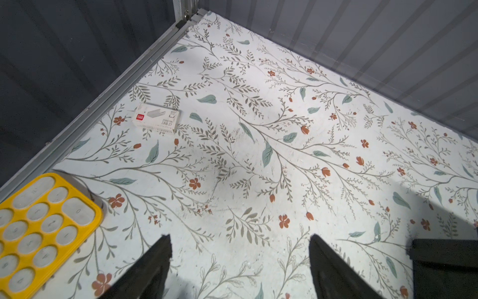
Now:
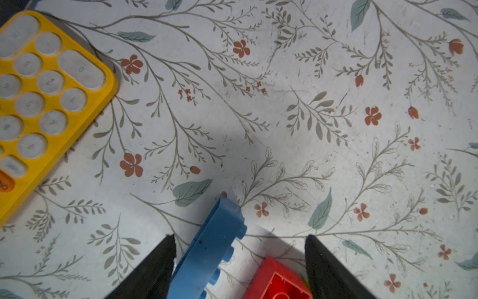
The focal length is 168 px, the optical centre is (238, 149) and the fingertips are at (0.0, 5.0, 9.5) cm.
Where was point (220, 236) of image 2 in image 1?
out of view
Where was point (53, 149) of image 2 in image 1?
[38, 280]
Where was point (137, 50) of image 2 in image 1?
[121, 190]
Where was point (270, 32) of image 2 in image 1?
[214, 171]
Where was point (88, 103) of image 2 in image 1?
[77, 237]
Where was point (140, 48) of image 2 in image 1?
[124, 188]
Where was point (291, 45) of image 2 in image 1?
[227, 179]
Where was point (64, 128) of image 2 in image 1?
[52, 261]
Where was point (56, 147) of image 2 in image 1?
[41, 278]
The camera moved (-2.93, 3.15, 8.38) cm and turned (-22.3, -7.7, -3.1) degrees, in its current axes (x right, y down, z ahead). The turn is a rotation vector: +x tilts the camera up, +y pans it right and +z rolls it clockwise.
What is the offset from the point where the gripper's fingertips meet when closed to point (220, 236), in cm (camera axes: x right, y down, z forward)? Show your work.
In image 1: out of view, so can't triangulate
Depth ≈ 10.7 cm
Right of the camera ≈ -1.2 cm
Down from the camera ≈ 5.2 cm
Offset = (right, down, depth) - fingertips = (-1.2, 5.2, 10.7) - (0.0, 5.0, 9.5) = (-1.2, 0.2, 1.2) cm
Between the fingers? maybe
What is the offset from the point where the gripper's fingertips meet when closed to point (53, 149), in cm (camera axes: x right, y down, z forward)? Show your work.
In image 1: (38, 280)
Lens distortion: small
Corrected for the turn = (38, 280) rotated by (22.3, 7.7, 3.1) degrees = (107, 180)
Shift in x = 107 - 53 = 54 px
Pixels from centre = 107 - 238 = -131 px
Depth = (focal length * move right - pixels from centre * move ahead) / shift = (168 * (-2.93) - (-131) * 8.38) / 54 = (-492.24 - (-1097.78)) / 54 = 605.54 / 54 = 11.2 cm
Right of the camera = (x - centre x) * depth / focal length = (53 - 238) * 11.2 / 168 = -12.3 cm
Down from the camera = (y - centre y) * depth / focal length = (149 - 149) * 11.2 / 168 = 0.0 cm
Offset = (right, down, depth) - fingertips = (-12.3, 0.0, 11.2) - (0.0, 5.0, 9.5) = (-12.3, -5.0, 1.7) cm
Between the fingers? no
